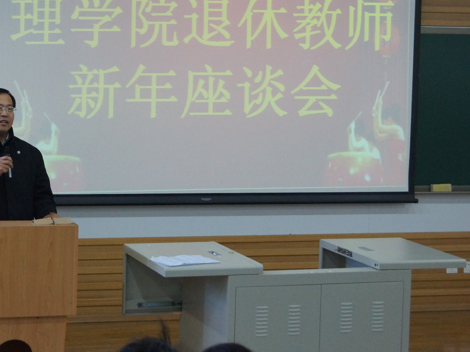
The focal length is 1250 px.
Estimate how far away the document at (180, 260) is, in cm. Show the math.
Opposite edges: (153, 261), (213, 259)
Real span ≈ 30.7 cm
Apparent span = √((213 − 153)² + (261 − 259)²) = 60 px
Depth = focal length × real span / apparent span = 1250 × 30.7 / 60 = 639.6 cm
